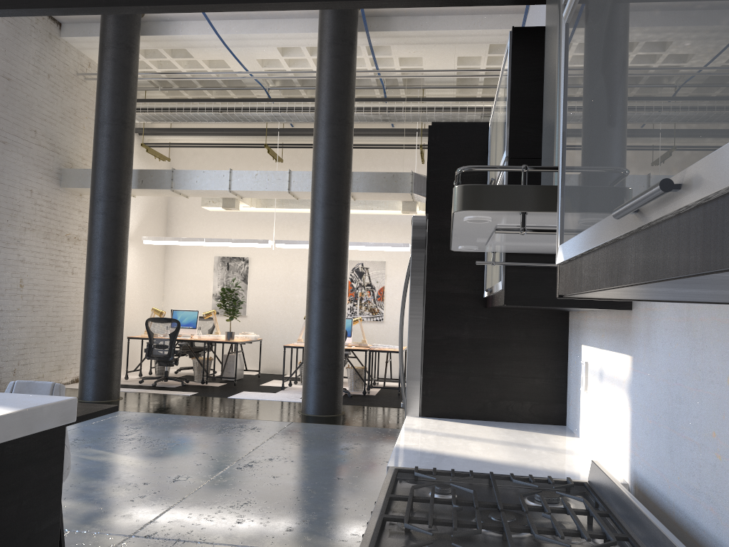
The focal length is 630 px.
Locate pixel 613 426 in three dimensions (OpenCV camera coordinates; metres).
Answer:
(0.76, 0.44, 1.93)

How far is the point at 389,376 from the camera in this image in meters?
12.4

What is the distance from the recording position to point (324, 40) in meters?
8.20

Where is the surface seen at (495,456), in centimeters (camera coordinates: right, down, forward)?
(42, 56, 203)

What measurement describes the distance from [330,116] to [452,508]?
711cm

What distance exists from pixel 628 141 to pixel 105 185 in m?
8.80

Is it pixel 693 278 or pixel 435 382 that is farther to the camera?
pixel 435 382

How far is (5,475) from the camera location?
212cm

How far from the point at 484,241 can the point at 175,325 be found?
29.9ft

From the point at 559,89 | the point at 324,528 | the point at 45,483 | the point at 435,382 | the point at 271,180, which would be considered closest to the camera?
the point at 559,89

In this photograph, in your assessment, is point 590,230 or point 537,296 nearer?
point 590,230

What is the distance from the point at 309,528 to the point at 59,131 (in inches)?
312

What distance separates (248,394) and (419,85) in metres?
5.77

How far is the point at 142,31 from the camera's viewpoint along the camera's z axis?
30.2 ft

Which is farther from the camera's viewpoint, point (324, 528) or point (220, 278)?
point (220, 278)

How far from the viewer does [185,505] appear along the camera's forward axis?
4197 mm

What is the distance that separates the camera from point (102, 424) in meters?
6.84

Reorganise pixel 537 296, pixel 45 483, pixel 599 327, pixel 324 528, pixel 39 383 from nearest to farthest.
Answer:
pixel 537 296 < pixel 599 327 < pixel 45 483 < pixel 39 383 < pixel 324 528

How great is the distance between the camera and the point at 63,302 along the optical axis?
9.67 metres

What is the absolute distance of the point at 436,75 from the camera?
30.5 feet

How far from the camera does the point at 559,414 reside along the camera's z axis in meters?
2.67

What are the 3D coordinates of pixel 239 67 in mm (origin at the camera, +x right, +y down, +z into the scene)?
(-2034, -3513, 10274)

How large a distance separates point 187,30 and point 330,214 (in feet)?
12.0
